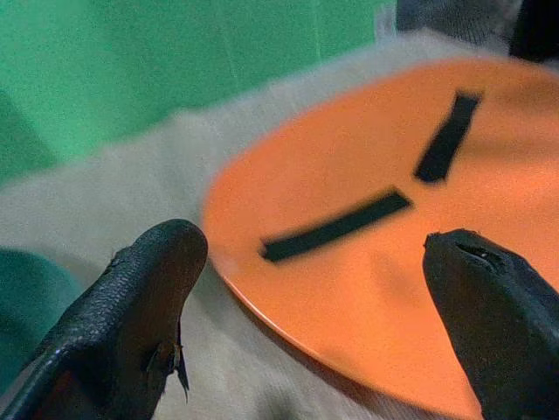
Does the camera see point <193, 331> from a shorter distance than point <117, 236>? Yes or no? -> yes
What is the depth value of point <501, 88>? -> It's 224 millimeters away.
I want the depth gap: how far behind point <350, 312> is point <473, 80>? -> Around 87 millimeters, I think.
